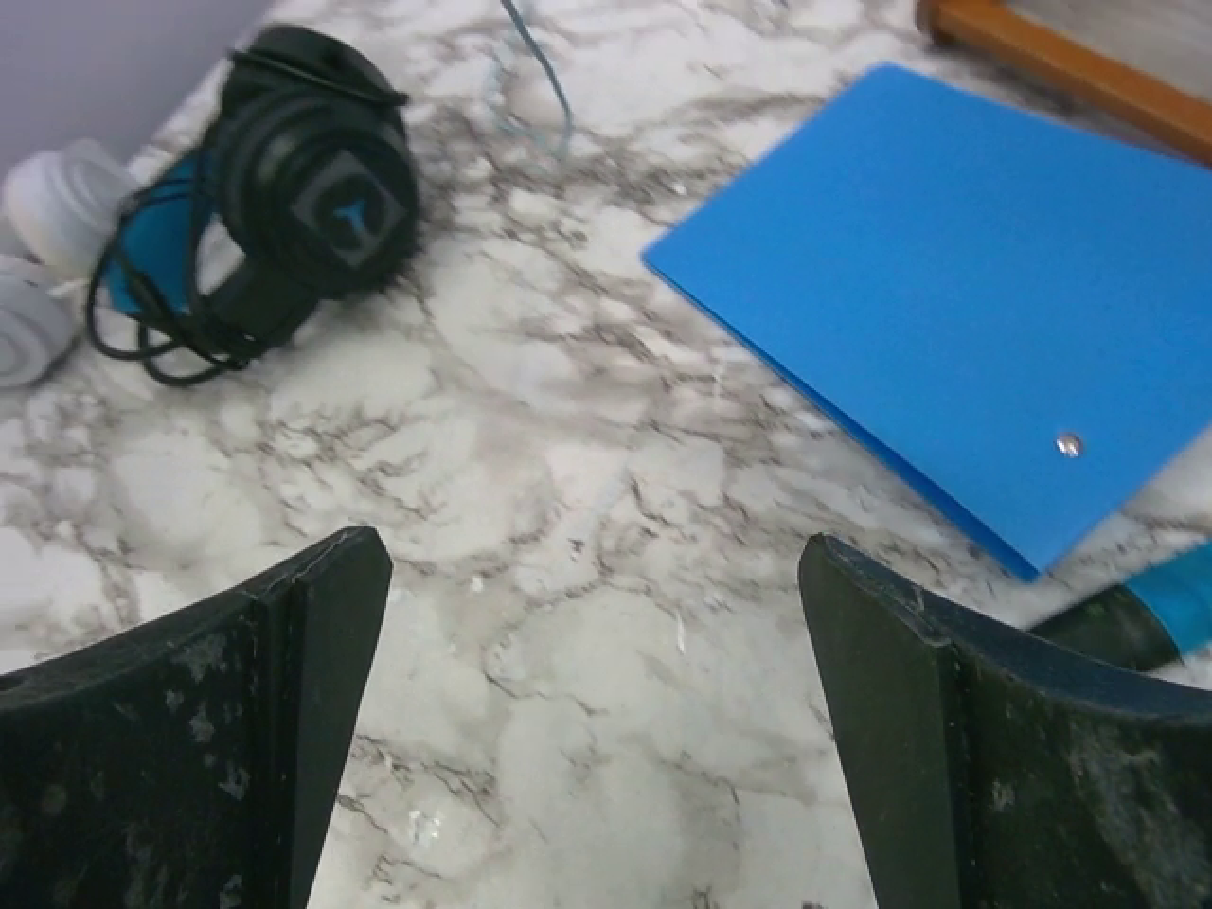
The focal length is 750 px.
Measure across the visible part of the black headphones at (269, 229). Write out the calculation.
Physical size ≈ 21.4 cm
Edge pixels: (163, 381), (379, 72)
Size in the image = √((379 − 163)² + (381 − 72)²) = 377 px
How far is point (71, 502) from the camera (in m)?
0.42
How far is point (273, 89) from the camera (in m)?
0.37
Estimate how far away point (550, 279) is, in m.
0.38
